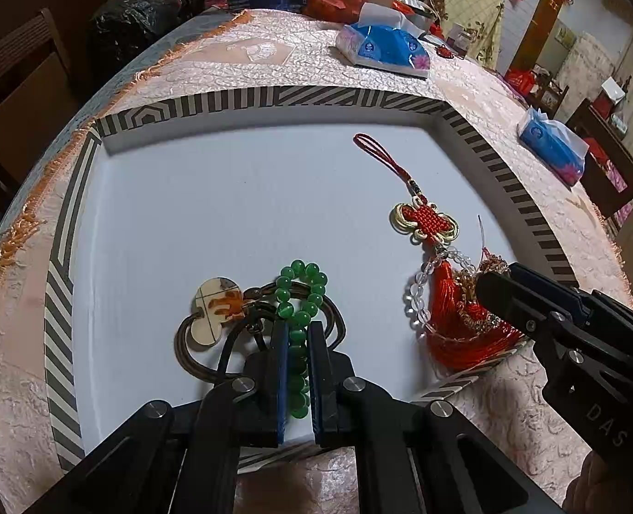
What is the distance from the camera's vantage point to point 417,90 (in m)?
0.334

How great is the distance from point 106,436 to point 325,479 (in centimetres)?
10.9

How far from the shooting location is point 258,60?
0.300 metres

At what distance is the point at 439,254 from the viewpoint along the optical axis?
17.2cm

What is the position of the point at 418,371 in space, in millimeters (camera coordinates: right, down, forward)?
(56, 61, 137)

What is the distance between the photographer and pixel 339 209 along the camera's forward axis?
0.182m

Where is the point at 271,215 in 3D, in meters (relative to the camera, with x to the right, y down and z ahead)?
(-0.027, -0.025, 0.169)

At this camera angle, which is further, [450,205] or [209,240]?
[450,205]

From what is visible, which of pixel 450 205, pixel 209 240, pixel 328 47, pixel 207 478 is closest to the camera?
pixel 207 478

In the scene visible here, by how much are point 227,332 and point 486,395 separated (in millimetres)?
157

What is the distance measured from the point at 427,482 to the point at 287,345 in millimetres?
73

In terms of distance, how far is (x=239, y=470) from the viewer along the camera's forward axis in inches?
2.83

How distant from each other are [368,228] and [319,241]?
3.5 cm

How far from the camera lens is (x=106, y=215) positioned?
14.8 cm

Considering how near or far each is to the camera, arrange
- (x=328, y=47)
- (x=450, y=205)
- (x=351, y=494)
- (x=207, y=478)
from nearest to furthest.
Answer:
(x=207, y=478)
(x=351, y=494)
(x=450, y=205)
(x=328, y=47)

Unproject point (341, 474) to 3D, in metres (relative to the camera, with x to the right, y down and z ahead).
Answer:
(0.014, 0.102, 0.104)

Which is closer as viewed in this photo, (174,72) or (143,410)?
(143,410)

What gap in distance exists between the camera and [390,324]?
0.486 feet

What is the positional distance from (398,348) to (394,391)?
23mm

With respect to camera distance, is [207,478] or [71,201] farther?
[71,201]

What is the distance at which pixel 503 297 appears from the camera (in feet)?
0.371

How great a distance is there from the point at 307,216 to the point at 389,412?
0.128 metres

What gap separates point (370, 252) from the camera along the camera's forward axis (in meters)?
0.169
